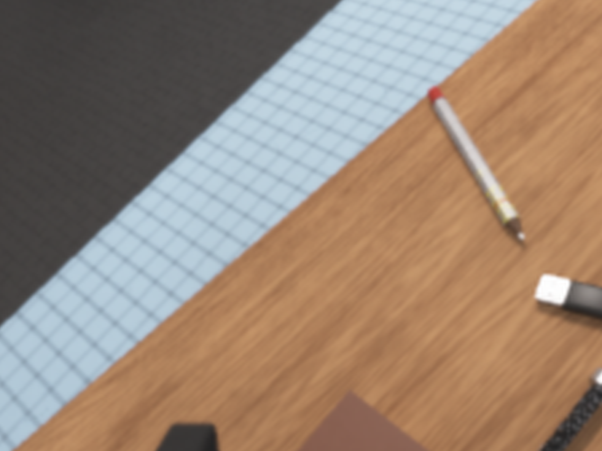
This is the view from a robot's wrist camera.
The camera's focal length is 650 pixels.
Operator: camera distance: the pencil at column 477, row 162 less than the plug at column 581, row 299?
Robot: No.
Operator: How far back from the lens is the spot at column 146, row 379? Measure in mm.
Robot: 334
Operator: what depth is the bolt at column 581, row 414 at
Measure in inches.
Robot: 9.1
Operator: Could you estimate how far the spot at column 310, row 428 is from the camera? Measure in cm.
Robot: 28.4
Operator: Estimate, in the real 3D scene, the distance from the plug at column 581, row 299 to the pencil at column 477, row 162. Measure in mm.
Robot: 95
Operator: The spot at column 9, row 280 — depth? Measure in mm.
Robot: 1403
